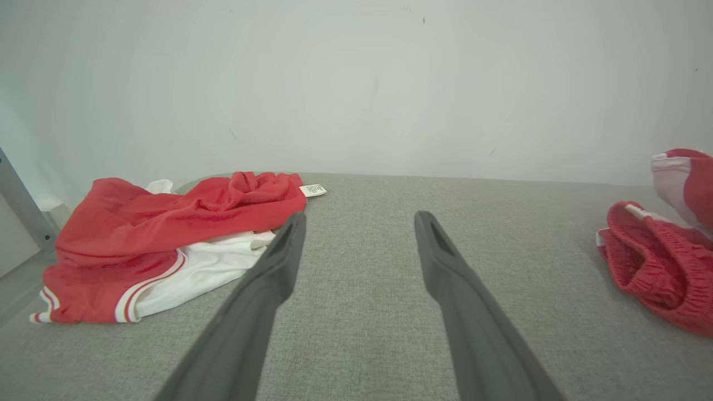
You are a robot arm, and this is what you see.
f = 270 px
<question>Can you tell me whether point column 356, row 34 or point column 174, row 115 is closer to the camera? Reply in plain English.</question>
<answer>Depth-wise, of point column 356, row 34 and point column 174, row 115, the nearer is point column 356, row 34.</answer>
<question>camera to point column 149, row 383 distance pls
I need it in m. Reply in plain English.</question>
<answer>Point column 149, row 383 sits 0.179 m from the camera.</answer>
<question>Please tell me the depth of point column 301, row 85 as seen from the camera. I need it in m. Reply in plain English.</question>
<answer>Point column 301, row 85 lies at roughly 0.552 m from the camera.</answer>
<question>For this image, is point column 308, row 333 less than 0.11 m away from the camera? (yes/no)</question>
<answer>no</answer>
<question>depth from camera for point column 511, row 94
I need it in m. Reply in plain English.</question>
<answer>The distance between the lens and point column 511, row 94 is 0.541 m.</answer>
<question>What's the length of the vector from point column 634, row 111 to point column 149, row 383, in m? Reply in plain English.</question>
<answer>The real-world distance between point column 634, row 111 and point column 149, row 383 is approximately 0.873 m.</answer>
<question>Along the viewing direction, how far away is point column 634, row 111, in m? Reply in plain English.</question>
<answer>Point column 634, row 111 appears at a camera distance of 0.542 m.</answer>
